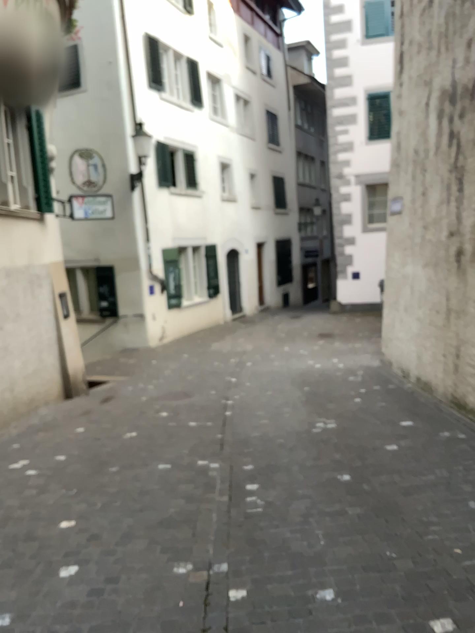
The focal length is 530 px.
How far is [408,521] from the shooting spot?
313 centimetres

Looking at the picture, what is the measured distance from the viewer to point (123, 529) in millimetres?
3311

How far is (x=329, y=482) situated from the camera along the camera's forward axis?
389cm

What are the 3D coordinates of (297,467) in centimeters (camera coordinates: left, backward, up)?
(-49, -428, -127)

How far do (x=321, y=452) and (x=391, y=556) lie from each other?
1.85 m

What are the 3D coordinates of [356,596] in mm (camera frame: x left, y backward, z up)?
(-541, -2406, -1294)

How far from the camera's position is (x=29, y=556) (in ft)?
9.82

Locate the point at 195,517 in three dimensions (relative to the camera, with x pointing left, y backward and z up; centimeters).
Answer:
(27, -346, -135)

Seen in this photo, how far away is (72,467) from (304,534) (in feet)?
7.74

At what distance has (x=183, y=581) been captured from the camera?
8.77 feet

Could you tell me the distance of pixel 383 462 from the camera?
4.21 metres

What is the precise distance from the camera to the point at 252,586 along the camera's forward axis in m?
2.58

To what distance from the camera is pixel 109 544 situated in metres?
3.11

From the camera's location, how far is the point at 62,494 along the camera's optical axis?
3953 mm
